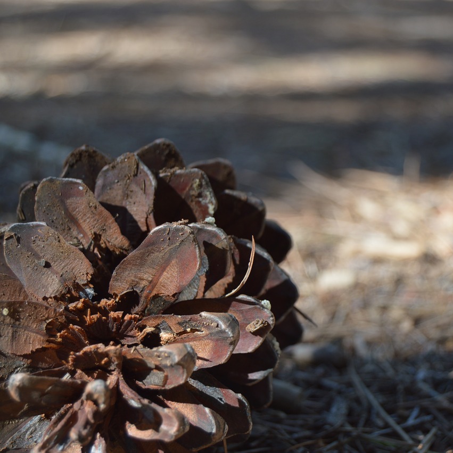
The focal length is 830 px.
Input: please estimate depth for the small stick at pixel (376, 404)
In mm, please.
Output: The range from the camera to the small stick at pixel (376, 404) is 247 mm.
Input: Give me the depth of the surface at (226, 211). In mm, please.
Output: The distance from the camera to the surface at (226, 211) is 218 mm.
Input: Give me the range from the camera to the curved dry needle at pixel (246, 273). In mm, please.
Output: Relative to the camera, the curved dry needle at pixel (246, 273) sits at a depth of 200 mm.
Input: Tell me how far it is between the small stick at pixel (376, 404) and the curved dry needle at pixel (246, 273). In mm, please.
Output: The distance of the small stick at pixel (376, 404) from the curved dry needle at pixel (246, 273) is about 73 mm.
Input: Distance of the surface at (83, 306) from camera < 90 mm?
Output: No.
